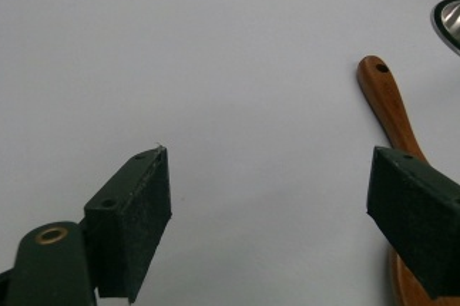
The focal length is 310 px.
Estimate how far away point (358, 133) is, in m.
0.196
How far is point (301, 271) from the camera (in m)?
0.142
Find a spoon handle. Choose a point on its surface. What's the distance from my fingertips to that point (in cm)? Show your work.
Where the fingertips would meet: pixel (265, 167), depth: about 11.2 cm
Spoon handle: pixel (375, 77), depth: about 21.2 cm
Forward = object depth - fingertip depth = 21.2 - 11.2 = 10.0 cm
Right of the fingertips: about 8.5 cm
Down from the fingertips: about -5.6 cm
Straight-line distance = sqrt(forward^2 + right^2 + down^2) = sqrt(10.0^2 + 8.5^2 + (-5.6)^2) = 14.3 cm
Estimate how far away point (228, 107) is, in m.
0.198
